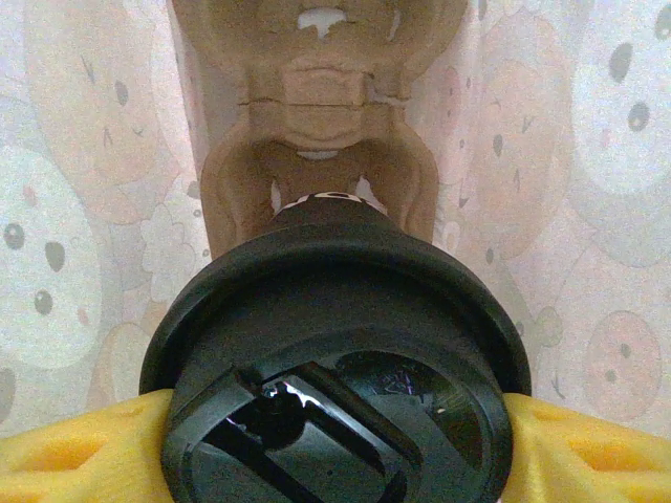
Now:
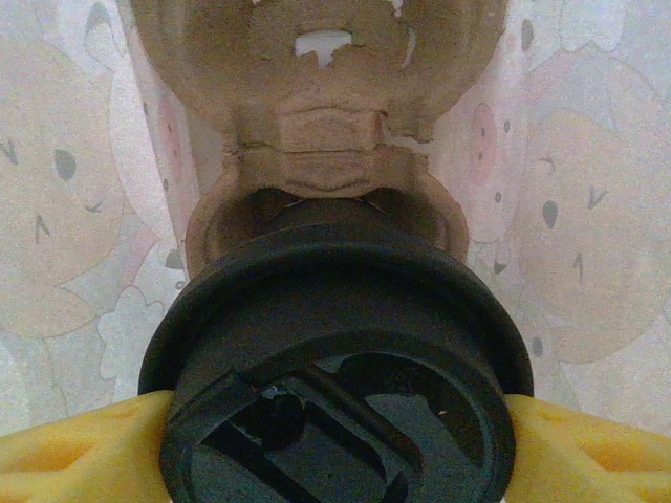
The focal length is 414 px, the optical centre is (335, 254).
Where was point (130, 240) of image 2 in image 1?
[163, 165]
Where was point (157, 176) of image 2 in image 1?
[184, 116]
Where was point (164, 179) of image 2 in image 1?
[188, 120]
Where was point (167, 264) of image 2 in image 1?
[188, 193]
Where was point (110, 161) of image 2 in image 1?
[151, 98]
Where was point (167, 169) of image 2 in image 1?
[190, 112]
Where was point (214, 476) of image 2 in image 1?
moved
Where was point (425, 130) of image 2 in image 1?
[404, 89]
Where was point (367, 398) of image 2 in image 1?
moved
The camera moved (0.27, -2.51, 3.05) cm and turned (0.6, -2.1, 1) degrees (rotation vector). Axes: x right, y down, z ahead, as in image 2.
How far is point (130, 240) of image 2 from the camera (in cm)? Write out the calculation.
In image 1: (163, 165)
Lens distortion: small
Corrected for the turn = (163, 165) rotated by (-0.6, 2.1, -1) degrees = (179, 174)
Parallax in y = 174 - 240 = -66 px
Pixels from centre = 174 - 254 = -80 px
Depth = (focal length · move down - pixels from centre · move ahead) / parallax = (414 · (-2.51) - (-80) · 3.05) / (-66) = (-1039.14 - (-244)) / (-66) = -795.14 / (-66) = 12.0 cm
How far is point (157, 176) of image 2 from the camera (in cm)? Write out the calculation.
In image 1: (184, 116)
Lens distortion: small
Corrected for the turn = (184, 116) rotated by (-0.6, 2.1, -1) degrees = (199, 125)
Parallax in y = 125 - 176 = -51 px
Pixels from centre = 125 - 254 = -129 px
Depth = (focal length · move down - pixels from centre · move ahead) / parallax = (414 · (-2.51) - (-129) · 3.05) / (-51) = (-1039.14 - (-393.45)) / (-51) = -645.69 / (-51) = 12.7 cm
